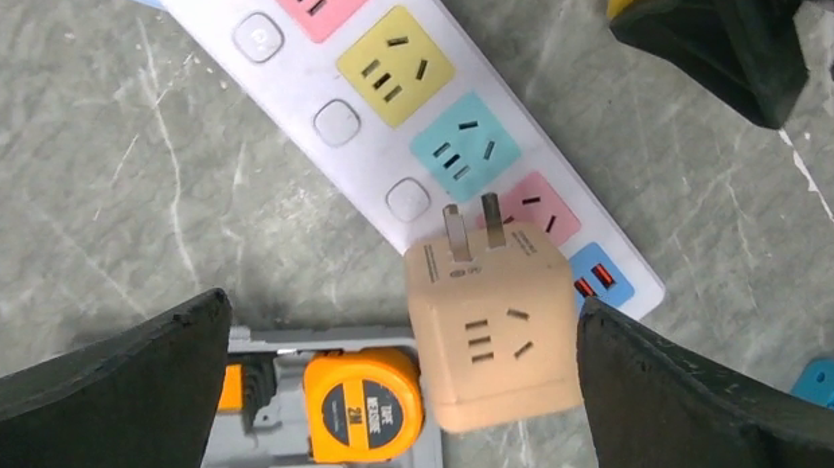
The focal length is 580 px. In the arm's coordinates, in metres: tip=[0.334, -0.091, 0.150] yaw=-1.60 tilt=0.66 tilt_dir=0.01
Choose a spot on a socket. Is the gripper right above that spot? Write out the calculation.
Socket: at (394, 67)
Going straight down, the gripper lands at: (421, 227)
Offset right in the picture: about -0.011 m
Offset up in the picture: about 0.064 m
Picture right, in the arm's axes = (cos(yaw), sin(yaw)) = (cos(-1.60), sin(-1.60)) = (-0.029, -1.000)
Picture up, in the arm's axes = (-sin(yaw), cos(yaw)) = (1.000, -0.029)
Move = offset right * picture right + offset up * picture up = -0.011 * (-0.029, -1.000) + 0.064 * (1.000, -0.029) = (0.064, 0.009) m
Goal = tip + move = (0.334, -0.091) + (0.064, 0.009) = (0.398, -0.082) m
Distance to move = sqrt(0.064^2 + 0.009^2) = 0.065 m
Lined up (within 0.02 m)? 0.065 >= 0.02, so no
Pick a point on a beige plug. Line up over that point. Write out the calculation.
Beige plug: at (494, 316)
Going straight down, the gripper lands at: (421, 227)
Offset right in the picture: about 0.027 m
Offset up in the picture: about -0.018 m
Picture right, in the arm's axes = (cos(yaw), sin(yaw)) = (cos(-1.60), sin(-1.60)) = (-0.029, -1.000)
Picture up, in the arm's axes = (-sin(yaw), cos(yaw)) = (1.000, -0.029)
Move = offset right * picture right + offset up * picture up = 0.027 * (-0.029, -1.000) + (-0.018) * (1.000, -0.029) = (-0.019, -0.026) m
Goal = tip + move = (0.334, -0.091) + (-0.019, -0.026) = (0.315, -0.117) m
Distance to move = sqrt((-0.019)^2 + (-0.026)^2) = 0.032 m
Lined up to begin with (within 0.02 m)? 0.032 >= 0.02, so no
